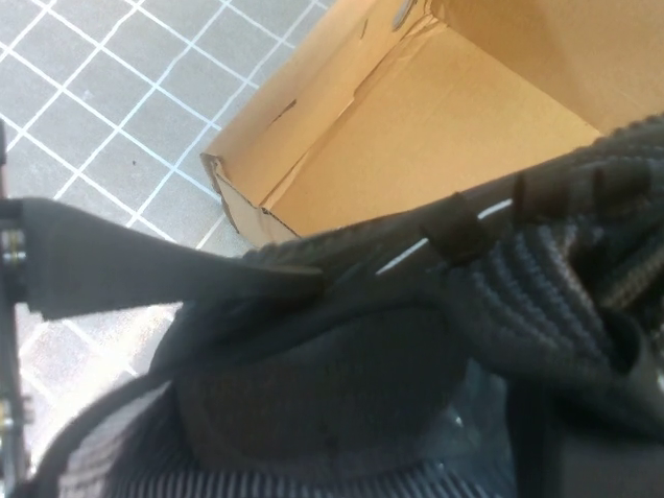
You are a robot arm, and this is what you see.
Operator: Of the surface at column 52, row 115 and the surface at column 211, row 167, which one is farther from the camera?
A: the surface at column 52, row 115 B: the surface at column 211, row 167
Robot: A
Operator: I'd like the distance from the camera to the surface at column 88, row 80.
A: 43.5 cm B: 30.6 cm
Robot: A
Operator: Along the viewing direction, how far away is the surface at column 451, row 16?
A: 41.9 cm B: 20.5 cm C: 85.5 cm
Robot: A
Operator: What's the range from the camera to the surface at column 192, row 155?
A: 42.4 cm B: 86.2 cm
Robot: A
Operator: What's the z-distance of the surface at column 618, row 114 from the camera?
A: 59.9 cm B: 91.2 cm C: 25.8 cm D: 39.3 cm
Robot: D
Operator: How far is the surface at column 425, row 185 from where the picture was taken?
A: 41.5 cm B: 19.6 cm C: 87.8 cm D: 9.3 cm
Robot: A
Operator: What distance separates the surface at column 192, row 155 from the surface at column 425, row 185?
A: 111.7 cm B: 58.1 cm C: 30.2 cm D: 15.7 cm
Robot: D
